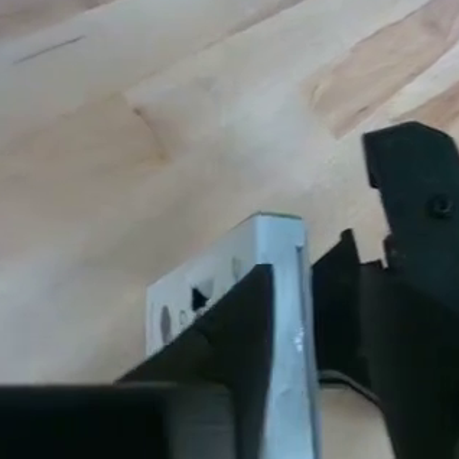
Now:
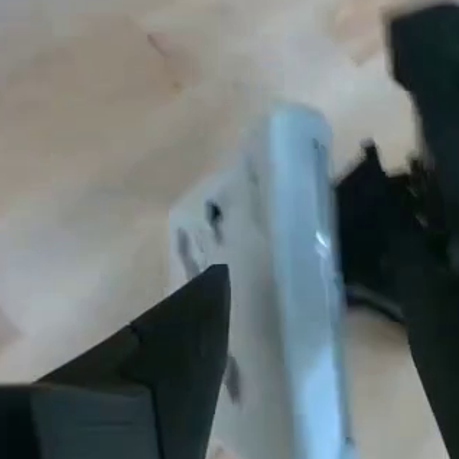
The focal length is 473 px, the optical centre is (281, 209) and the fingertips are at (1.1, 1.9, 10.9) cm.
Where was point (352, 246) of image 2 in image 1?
[327, 334]
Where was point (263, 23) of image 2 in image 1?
[246, 97]
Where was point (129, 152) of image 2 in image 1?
[112, 224]
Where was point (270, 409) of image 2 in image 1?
out of view
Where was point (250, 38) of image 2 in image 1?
[233, 111]
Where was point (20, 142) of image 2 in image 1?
[6, 214]
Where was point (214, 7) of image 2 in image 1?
[199, 82]
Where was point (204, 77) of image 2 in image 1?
[188, 149]
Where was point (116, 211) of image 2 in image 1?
[96, 284]
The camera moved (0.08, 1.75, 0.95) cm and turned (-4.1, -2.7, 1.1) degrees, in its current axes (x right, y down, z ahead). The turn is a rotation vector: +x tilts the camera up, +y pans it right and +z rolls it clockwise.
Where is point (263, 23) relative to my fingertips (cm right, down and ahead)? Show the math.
Same point in image 1: (246, 97)
Lens distortion: small
With the camera's turn undone = (246, 97) rotated by (4.1, 2.7, -1.1) degrees = (265, 61)
Shift in y = 61 - 23 = 38 px
Pixels from centre = 61 - 209 = -148 px
Depth = (focal length · move down - pixels from centre · move ahead) / shift = (473 · 1.75 - (-148) · 0.95) / 38 = (827.75 - (-140.6)) / 38 = 968.35 / 38 = 25.5 cm
Right of the camera = (x - centre x) · depth / focal length = (263 - 281) · 25.5 / 473 = -1.0 cm
Down from the camera = (y - centre y) · depth / focal length = (23 - 209) · 25.5 / 473 = -10.0 cm
From the fingertips = (right, down, depth) - fingertips = (-1.0, -10.0, 25.5) - (1.1, 1.9, 10.9) = (-2.1, -11.9, 14.6) cm
Between the fingers? no
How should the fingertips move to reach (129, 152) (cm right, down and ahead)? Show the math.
Same point in image 1: (112, 224)
Lens distortion: small
With the camera's turn undone = (112, 224) rotated by (4.1, 2.7, -1.1) degrees = (137, 193)
Shift in y = 193 - 152 = 41 px
Pixels from centre = 193 - 209 = -16 px
Depth = (focal length · move down - pixels from centre · move ahead) / shift = (473 · 1.75 - (-16) · 0.95) / 41 = (827.75 - (-15.2)) / 41 = 842.95 / 41 = 20.6 cm
Right of the camera = (x - centre x) · depth / focal length = (129 - 281) · 20.6 / 473 = -6.6 cm
Down from the camera = (y - centre y) · depth / focal length = (152 - 209) · 20.6 / 473 = -2.5 cm
From the fingertips = (right, down, depth) - fingertips = (-6.6, -2.5, 20.6) - (1.1, 1.9, 10.9) = (-7.7, -4.4, 9.7) cm
Between the fingers? no
